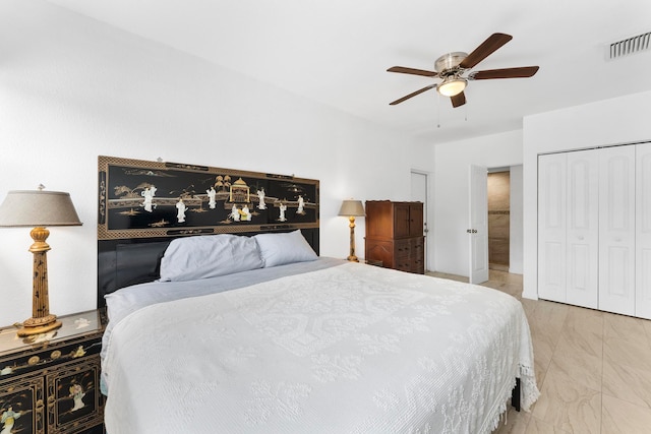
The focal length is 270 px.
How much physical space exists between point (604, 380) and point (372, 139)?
350cm

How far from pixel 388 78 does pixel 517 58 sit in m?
1.12

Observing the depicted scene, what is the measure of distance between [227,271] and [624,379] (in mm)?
3148

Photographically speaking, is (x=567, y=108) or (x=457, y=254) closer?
(x=567, y=108)

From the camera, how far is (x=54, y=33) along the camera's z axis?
6.09ft

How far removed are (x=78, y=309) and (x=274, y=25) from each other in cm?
247

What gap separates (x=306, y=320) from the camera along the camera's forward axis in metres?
1.32

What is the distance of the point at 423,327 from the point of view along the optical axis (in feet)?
4.07

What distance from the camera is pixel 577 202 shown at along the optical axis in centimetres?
358

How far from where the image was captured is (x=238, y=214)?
8.88 ft

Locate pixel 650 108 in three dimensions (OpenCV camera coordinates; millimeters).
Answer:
(3652, -1223, 3090)

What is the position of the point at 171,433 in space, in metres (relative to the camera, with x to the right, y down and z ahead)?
(-0.38, 0.54, 0.69)

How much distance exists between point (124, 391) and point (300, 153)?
272 cm

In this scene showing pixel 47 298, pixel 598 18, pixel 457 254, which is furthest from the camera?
pixel 457 254

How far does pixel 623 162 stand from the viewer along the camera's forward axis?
3273 millimetres

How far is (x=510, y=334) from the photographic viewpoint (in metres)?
1.51

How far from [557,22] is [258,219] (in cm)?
289

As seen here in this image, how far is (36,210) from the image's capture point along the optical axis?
4.91ft

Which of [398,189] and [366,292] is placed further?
[398,189]

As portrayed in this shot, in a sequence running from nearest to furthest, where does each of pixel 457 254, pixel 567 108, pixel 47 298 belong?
pixel 47 298 < pixel 567 108 < pixel 457 254

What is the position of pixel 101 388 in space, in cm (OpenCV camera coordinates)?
(-128, 98, 157)

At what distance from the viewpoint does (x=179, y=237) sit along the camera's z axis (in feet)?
7.66

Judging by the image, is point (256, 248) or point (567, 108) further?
point (567, 108)
